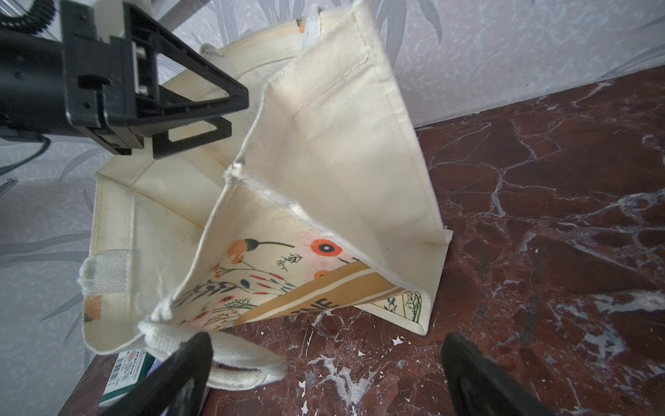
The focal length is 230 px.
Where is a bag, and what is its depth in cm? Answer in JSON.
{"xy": [289, 218], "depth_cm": 14.9}
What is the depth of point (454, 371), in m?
0.086
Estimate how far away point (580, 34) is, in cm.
36.3
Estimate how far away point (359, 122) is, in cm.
17.2
